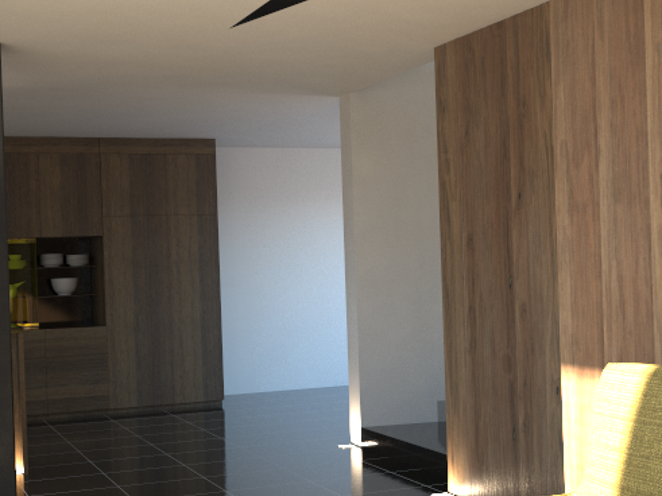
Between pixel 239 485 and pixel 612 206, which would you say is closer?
pixel 612 206

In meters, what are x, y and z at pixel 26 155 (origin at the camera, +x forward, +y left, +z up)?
(11.58, 2.87, 0.87)

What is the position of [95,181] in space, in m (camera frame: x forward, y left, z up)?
(11.79, 2.27, 0.64)

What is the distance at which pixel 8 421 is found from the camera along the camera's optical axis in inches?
265

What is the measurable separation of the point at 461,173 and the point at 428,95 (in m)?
2.46

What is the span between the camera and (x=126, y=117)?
406 inches

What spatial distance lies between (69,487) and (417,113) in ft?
12.3

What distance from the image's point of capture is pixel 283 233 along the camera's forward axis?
13364mm

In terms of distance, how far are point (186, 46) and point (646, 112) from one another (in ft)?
12.3

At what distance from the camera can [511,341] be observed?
638 centimetres

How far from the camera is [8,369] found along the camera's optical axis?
265 inches

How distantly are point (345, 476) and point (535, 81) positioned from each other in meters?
3.14

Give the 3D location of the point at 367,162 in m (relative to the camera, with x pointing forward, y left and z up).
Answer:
(9.13, -0.28, 0.65)

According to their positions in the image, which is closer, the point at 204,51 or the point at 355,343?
the point at 204,51

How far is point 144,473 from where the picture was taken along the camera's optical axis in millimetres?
8362

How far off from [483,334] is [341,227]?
6990mm

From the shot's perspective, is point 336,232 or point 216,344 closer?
point 216,344

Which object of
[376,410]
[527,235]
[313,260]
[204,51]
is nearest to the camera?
[527,235]

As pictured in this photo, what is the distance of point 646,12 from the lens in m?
3.79

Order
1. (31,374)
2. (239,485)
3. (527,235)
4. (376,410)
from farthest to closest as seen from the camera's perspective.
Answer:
(31,374), (376,410), (239,485), (527,235)

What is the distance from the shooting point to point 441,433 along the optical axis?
338 inches

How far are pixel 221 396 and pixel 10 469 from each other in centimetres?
549

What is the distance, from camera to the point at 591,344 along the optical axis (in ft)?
13.6
